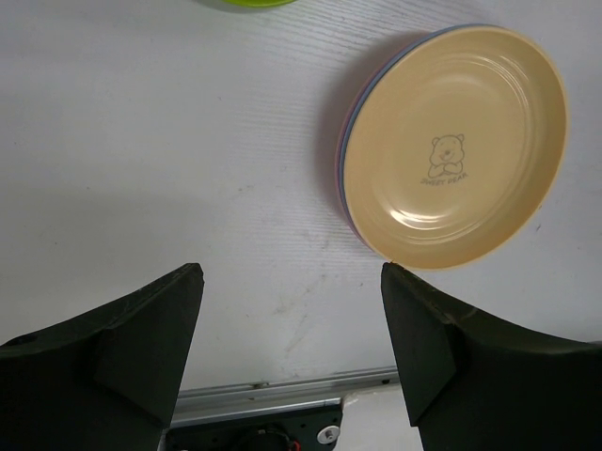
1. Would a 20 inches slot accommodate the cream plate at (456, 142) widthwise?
yep
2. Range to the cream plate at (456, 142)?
12.6 inches
